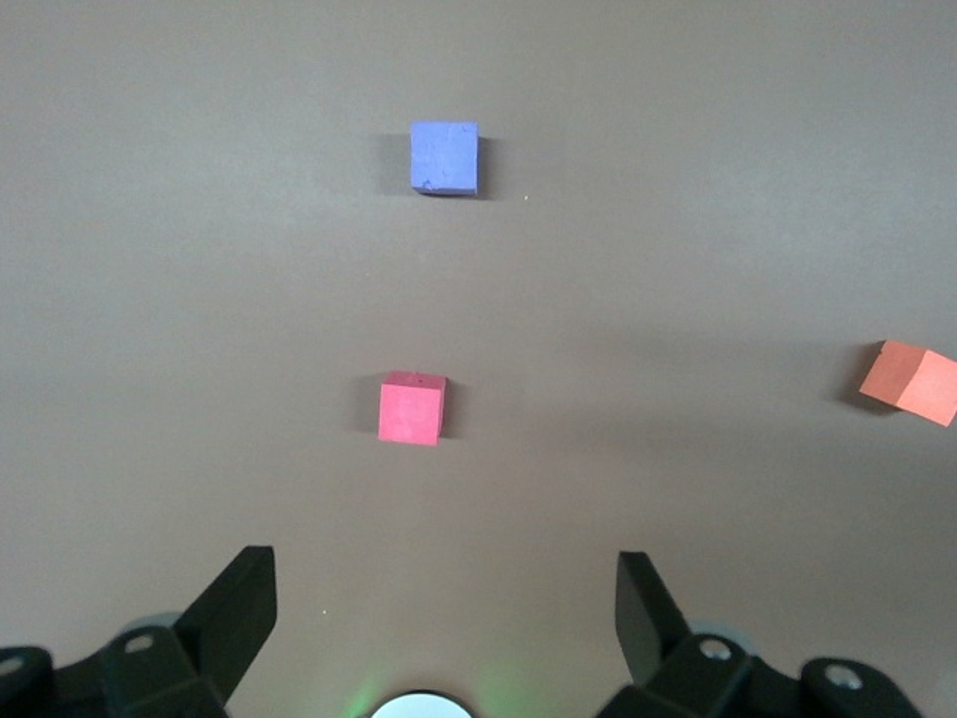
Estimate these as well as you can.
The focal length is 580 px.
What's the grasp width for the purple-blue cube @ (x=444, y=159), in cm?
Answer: 6.1 centimeters, roughly.
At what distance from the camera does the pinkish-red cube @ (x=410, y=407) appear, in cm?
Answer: It's about 58.3 centimeters away.
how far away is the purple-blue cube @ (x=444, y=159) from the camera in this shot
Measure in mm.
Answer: Roughly 534 millimeters.
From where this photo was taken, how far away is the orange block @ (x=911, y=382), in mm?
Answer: Close to 568 millimeters.
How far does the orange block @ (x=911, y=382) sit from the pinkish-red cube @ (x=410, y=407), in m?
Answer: roughly 0.497 meters
